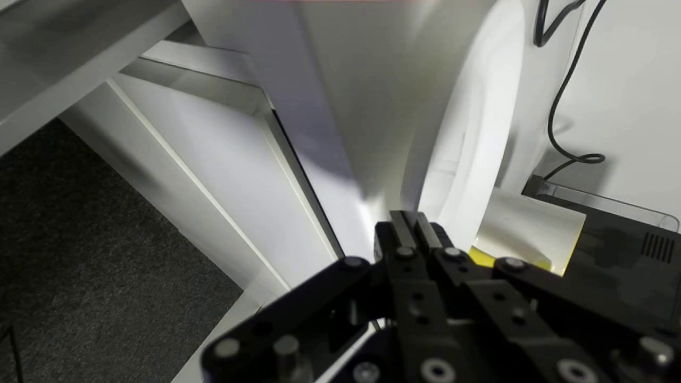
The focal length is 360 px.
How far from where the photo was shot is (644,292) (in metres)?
0.527

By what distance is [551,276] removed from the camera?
0.112 meters

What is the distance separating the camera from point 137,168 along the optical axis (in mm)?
594

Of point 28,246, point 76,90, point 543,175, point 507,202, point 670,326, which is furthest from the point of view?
point 28,246

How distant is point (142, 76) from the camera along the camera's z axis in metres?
0.254

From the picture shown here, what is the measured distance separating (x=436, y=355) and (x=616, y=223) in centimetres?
67.8

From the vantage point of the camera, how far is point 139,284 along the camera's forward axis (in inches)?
44.74

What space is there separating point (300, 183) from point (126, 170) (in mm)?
621

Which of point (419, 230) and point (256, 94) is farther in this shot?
point (256, 94)

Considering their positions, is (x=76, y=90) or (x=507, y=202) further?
(x=507, y=202)

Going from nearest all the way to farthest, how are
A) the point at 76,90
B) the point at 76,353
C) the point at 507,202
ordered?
the point at 76,90
the point at 507,202
the point at 76,353

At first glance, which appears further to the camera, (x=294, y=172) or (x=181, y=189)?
(x=181, y=189)

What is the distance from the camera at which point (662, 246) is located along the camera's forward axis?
552 mm

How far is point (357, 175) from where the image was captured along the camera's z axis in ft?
0.568

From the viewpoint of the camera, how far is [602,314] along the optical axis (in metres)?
0.094

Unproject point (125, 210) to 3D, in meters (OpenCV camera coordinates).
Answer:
(-0.590, 0.055, 1.027)

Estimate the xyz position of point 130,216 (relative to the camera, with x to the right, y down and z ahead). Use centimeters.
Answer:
(-58.6, 7.2, 104.1)

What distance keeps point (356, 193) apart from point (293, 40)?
0.273 ft

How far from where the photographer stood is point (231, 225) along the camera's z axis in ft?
1.546

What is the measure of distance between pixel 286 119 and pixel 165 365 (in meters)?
1.472

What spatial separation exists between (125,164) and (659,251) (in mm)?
875

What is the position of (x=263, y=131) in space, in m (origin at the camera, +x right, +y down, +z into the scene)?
(-0.039, -0.032, 0.196)

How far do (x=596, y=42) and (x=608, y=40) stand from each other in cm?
1.6
